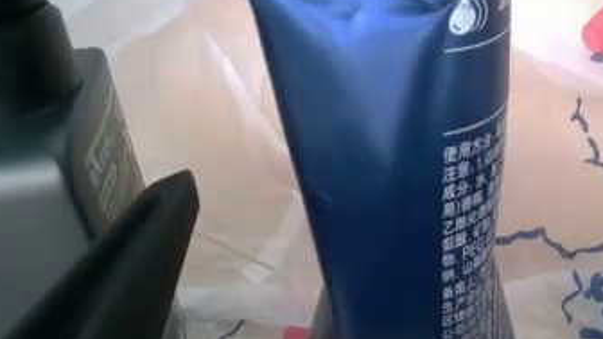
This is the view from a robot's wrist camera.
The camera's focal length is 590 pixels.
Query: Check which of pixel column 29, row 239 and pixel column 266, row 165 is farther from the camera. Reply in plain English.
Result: Between pixel column 29, row 239 and pixel column 266, row 165, the one lying at greater depth is pixel column 266, row 165.
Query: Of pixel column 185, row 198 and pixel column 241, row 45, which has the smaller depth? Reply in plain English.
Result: Comparing pixel column 185, row 198 with pixel column 241, row 45, the nearer to the camera is pixel column 185, row 198.
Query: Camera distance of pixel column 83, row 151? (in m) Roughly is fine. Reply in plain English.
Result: The range from the camera to pixel column 83, row 151 is 0.13 m.
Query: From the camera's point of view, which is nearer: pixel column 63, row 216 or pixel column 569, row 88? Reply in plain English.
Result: From the camera's viewpoint, the closer of pixel column 63, row 216 and pixel column 569, row 88 is pixel column 63, row 216.
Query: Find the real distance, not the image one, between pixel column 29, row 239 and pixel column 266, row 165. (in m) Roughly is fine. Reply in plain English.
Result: From pixel column 29, row 239 to pixel column 266, row 165 it is 0.13 m.
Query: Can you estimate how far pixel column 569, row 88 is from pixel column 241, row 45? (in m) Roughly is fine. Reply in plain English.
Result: A straight line from pixel column 241, row 45 to pixel column 569, row 88 would be 0.13 m long.
